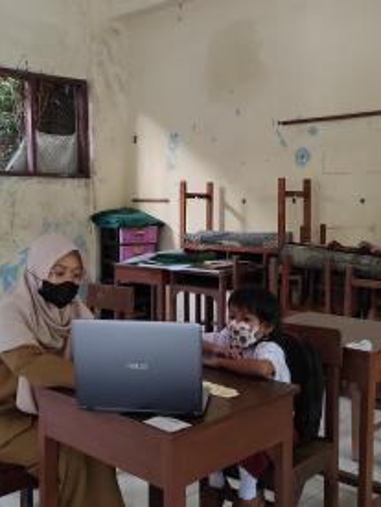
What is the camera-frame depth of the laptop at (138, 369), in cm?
142.6
